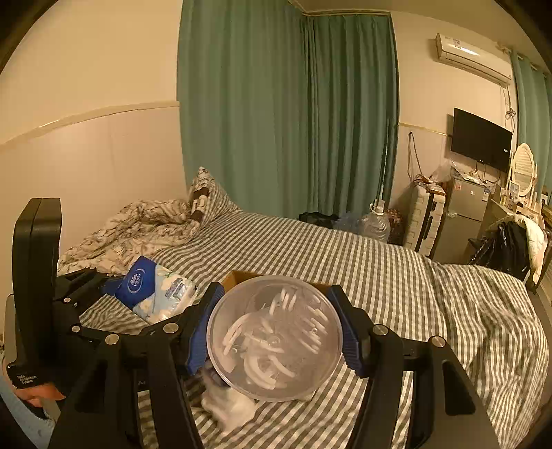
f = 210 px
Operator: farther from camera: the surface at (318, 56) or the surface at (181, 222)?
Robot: surface at (318, 56)
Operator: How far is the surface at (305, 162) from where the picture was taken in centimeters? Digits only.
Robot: 217
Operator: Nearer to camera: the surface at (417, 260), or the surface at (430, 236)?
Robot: surface at (417, 260)
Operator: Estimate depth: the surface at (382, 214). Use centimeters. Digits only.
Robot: 154
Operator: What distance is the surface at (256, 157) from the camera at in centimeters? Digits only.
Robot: 140
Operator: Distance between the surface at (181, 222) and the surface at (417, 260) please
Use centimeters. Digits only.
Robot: 81
